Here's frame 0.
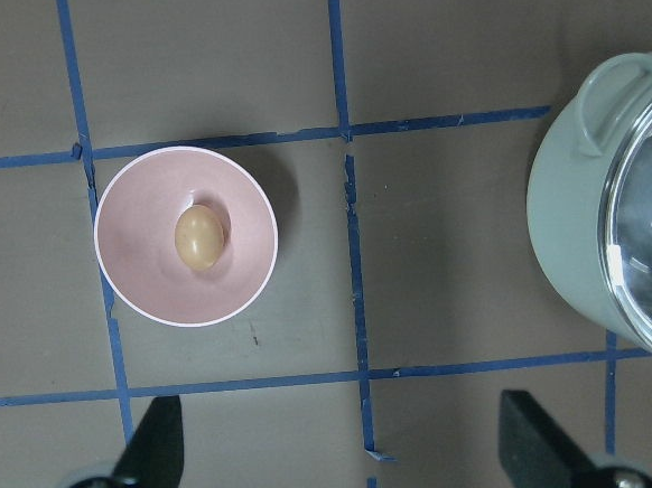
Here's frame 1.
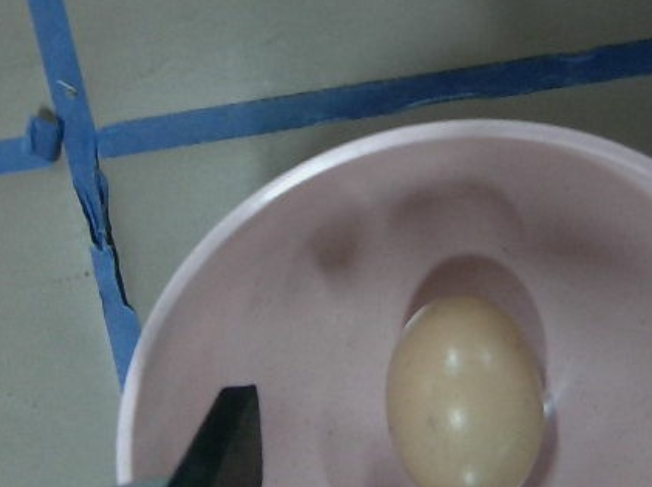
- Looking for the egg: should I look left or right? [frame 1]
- Right
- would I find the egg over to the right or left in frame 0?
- Left
